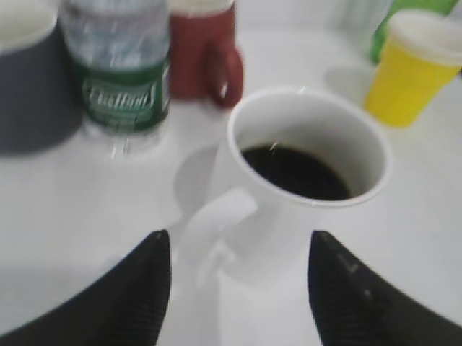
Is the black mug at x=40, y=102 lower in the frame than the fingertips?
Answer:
no
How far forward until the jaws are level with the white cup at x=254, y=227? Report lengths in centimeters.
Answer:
4.3 centimetres
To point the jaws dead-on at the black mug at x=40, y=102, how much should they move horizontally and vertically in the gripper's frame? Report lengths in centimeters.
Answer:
11.8 centimetres to the left and 2.8 centimetres up
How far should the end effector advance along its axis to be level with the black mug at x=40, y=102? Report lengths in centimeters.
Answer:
11.4 centimetres
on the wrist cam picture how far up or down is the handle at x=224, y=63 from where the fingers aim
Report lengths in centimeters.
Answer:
4.7 centimetres up
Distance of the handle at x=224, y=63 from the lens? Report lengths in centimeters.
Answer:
25.8 centimetres
